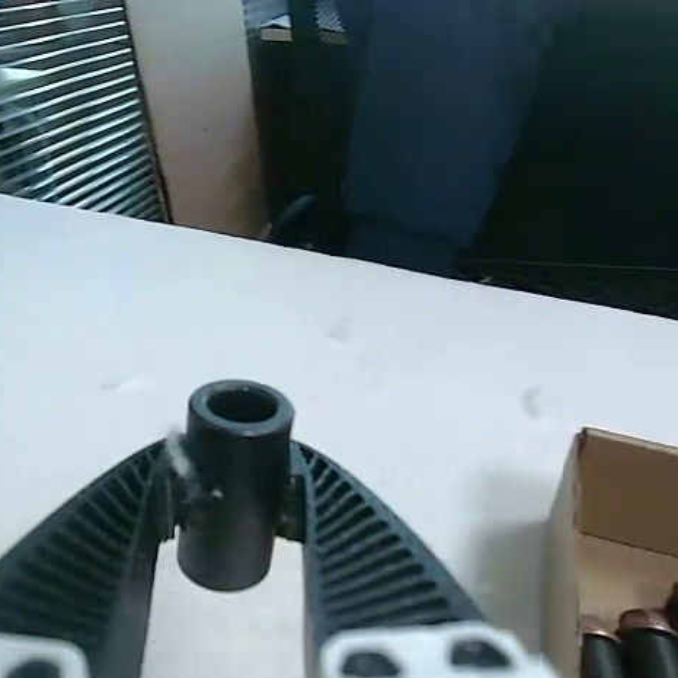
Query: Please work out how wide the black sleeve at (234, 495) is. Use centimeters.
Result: 2.0 cm.
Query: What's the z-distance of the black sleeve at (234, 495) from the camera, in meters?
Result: 0.119 m.
